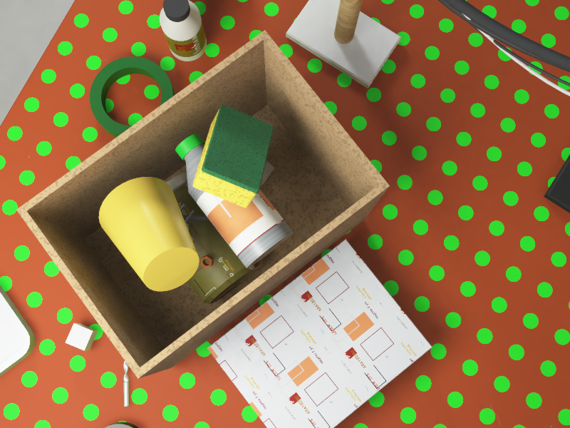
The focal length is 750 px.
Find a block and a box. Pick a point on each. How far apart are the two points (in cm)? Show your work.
Block: at (81, 337), depth ≈ 89.1 cm
Box: at (320, 344), depth ≈ 85.6 cm
Gap across the image ≈ 28.3 cm
Depth gap = 89.1 - 85.6 = 3.5 cm
Straight-line distance = √(gap across the image² + depth gap²) = √(28.3² + 3.5²) = 28.5 cm
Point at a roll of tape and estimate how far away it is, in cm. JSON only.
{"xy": [117, 73], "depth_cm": 95.0}
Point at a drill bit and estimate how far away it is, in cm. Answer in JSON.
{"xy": [126, 385], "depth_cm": 90.1}
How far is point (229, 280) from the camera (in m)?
0.84
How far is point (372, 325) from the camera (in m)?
0.86
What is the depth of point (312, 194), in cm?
94.2
